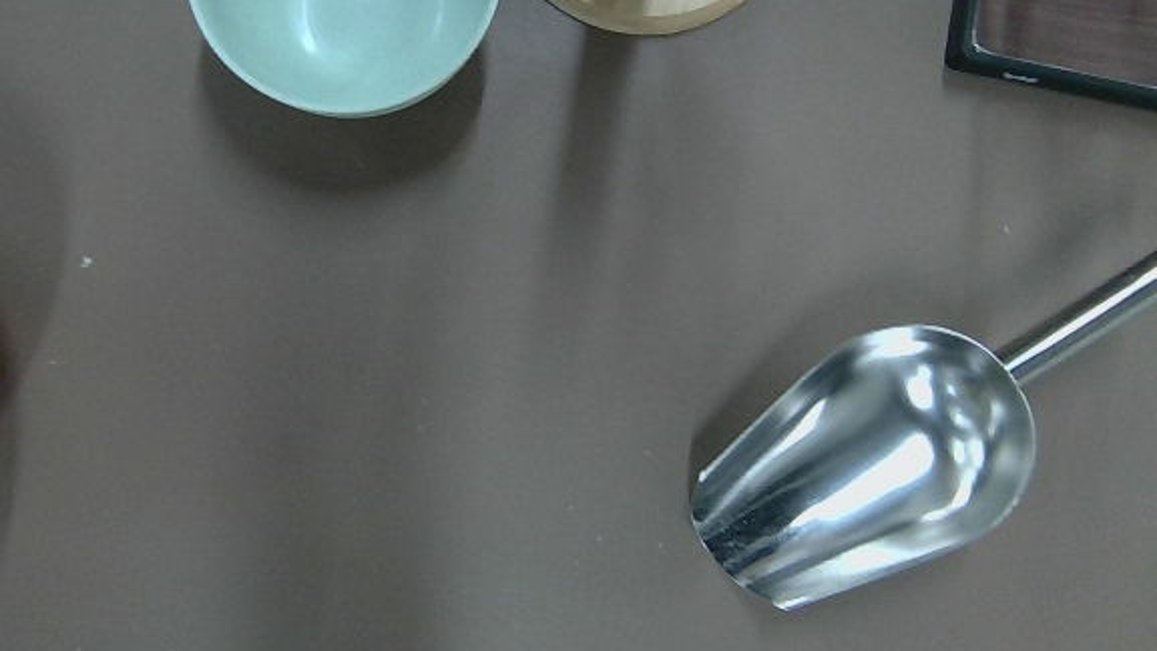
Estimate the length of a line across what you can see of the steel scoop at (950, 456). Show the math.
Actual size ≈ 9.4 cm
Opposite edges: (901, 327), (980, 536)
Apparent size = √((980 - 901)² + (536 - 327)²) = 223 px
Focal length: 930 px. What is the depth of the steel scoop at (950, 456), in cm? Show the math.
Distance = focal length · actual size / apparent size = 930 · 9.4 / 223 = 39.2 cm
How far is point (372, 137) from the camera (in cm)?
44.4
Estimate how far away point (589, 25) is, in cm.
45.3
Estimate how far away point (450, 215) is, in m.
0.441
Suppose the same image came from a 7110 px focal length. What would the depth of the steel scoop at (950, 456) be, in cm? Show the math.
Distance = focal length · actual size / apparent size = 7110 · 9.4 / 223 = 299.7 cm
